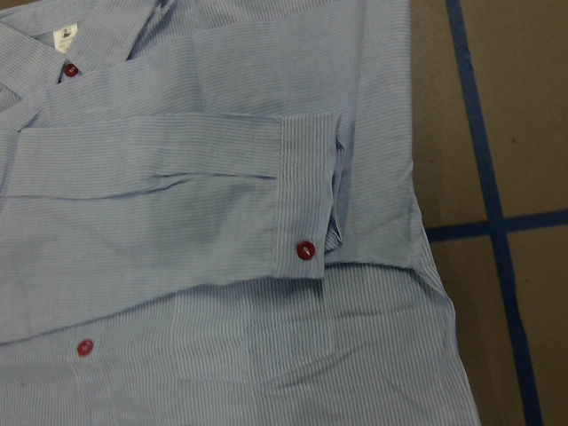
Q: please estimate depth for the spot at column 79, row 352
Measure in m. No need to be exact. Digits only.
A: 0.31
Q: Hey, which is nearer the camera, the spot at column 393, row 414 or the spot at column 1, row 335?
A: spot at column 393, row 414
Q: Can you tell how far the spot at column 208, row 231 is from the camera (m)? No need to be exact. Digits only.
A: 0.30
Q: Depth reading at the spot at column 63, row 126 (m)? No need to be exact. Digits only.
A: 0.35
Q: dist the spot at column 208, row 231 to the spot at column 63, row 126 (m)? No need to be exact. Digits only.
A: 0.16
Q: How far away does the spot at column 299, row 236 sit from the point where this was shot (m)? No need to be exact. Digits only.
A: 0.29
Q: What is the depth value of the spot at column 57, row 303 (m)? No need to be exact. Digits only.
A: 0.32
